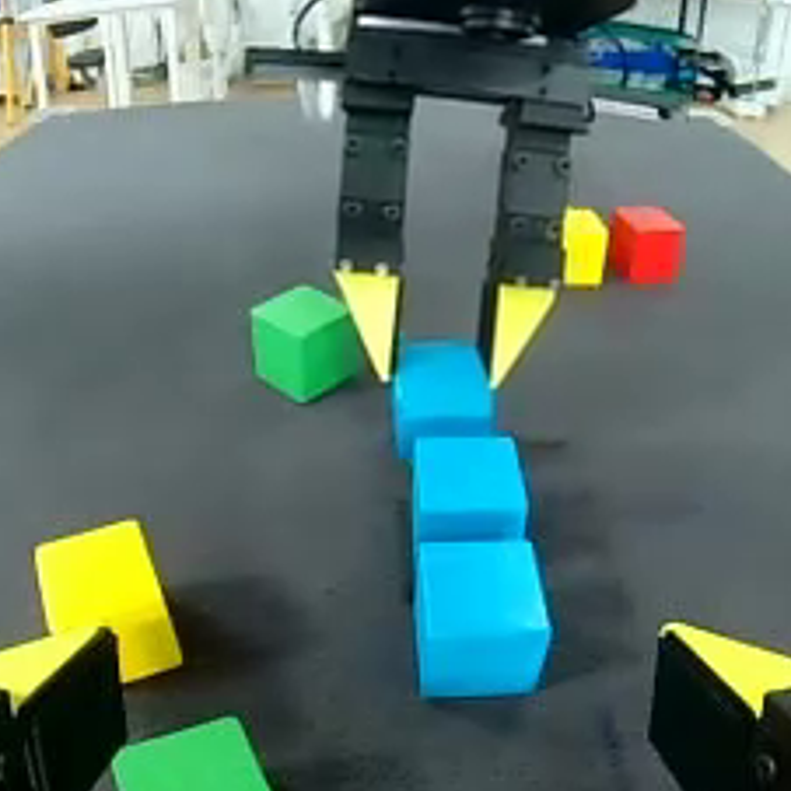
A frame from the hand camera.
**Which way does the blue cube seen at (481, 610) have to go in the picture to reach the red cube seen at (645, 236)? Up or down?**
up

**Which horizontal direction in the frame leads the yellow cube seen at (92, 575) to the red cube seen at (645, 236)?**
right

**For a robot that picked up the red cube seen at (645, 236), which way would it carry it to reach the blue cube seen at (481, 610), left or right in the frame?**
left

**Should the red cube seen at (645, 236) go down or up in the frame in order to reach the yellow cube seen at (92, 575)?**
down

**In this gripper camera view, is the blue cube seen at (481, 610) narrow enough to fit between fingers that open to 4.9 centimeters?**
Yes

